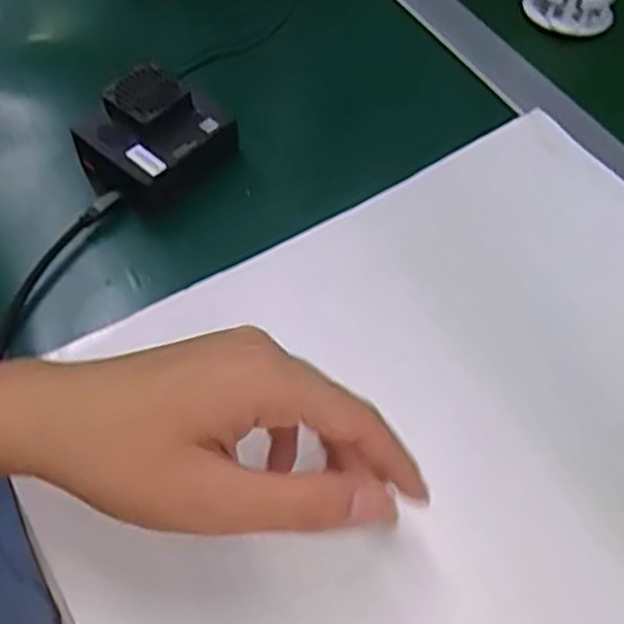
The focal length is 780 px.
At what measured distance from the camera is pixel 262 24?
1.760ft

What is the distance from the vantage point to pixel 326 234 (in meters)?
0.457

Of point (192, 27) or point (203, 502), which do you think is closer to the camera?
point (203, 502)

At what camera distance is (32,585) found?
0.442 metres

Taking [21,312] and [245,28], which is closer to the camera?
[21,312]

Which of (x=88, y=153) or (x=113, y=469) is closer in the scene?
(x=113, y=469)

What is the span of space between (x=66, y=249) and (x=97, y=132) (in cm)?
7.1

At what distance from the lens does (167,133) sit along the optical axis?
0.445 meters

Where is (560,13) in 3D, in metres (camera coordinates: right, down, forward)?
(0.178, -0.213, 0.555)

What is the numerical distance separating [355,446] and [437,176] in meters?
0.226

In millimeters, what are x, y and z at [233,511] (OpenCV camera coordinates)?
(-28, 69, 277)

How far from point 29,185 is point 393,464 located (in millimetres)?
301

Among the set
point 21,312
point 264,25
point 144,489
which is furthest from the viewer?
point 264,25

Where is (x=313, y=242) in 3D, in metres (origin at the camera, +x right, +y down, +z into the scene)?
(0.000, -0.041, 0.454)

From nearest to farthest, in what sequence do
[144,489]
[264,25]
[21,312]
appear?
1. [144,489]
2. [21,312]
3. [264,25]

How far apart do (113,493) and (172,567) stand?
15.7cm

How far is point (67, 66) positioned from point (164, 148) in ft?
0.586

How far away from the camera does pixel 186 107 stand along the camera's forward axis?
1.488ft

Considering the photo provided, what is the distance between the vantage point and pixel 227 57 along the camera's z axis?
1.700ft

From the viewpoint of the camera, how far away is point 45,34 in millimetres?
588

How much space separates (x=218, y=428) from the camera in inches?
10.97

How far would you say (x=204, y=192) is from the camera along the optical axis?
1.592ft

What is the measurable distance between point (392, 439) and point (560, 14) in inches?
15.20
